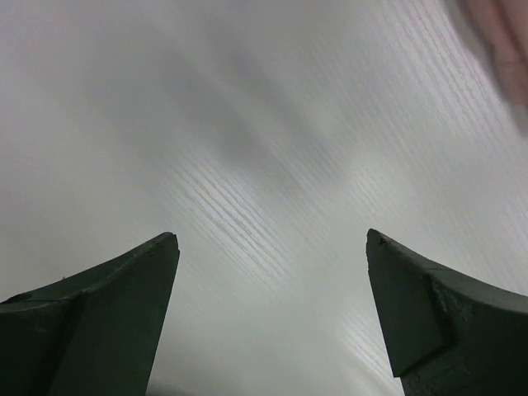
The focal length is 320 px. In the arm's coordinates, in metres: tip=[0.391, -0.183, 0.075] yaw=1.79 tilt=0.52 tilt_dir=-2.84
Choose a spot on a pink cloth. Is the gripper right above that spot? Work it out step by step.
Pink cloth: pixel (501, 20)
Spot straight below the gripper: (275, 199)
Error right in the image ≈ 0.108 m
Error up in the image ≈ 0.096 m
Image right, in the arm's axes = (cos(yaw), sin(yaw)) = (cos(1.79), sin(1.79)) = (-0.217, 0.976)
Image up, in the arm's axes = (-sin(yaw), cos(yaw)) = (-0.976, -0.217)
Move = error right * image right + error up * image up = 0.108 * (-0.217, 0.976) + 0.096 * (-0.976, -0.217) = (-0.117, 0.085) m
Goal = tip + move = (0.391, -0.183) + (-0.117, 0.085) = (0.274, -0.098) m
Distance to move = sqrt((-0.117)^2 + 0.085^2) = 0.145 m
Lined up (within 0.02 m)? 0.145 >= 0.02, so no
